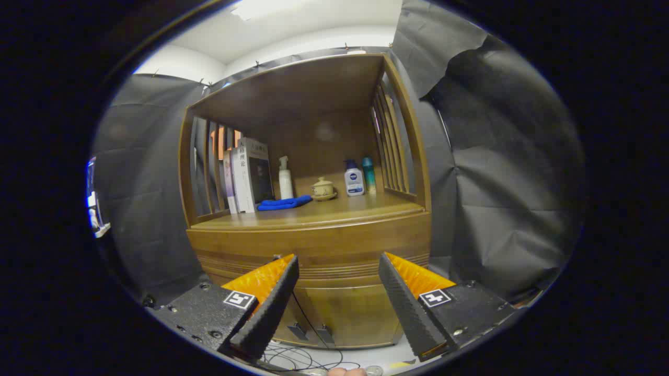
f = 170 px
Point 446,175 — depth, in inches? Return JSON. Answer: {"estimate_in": 30.6}
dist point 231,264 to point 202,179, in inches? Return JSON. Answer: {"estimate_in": 36.4}
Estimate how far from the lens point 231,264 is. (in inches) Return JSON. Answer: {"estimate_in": 10.8}
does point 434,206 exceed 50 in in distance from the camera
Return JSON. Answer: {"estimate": false}
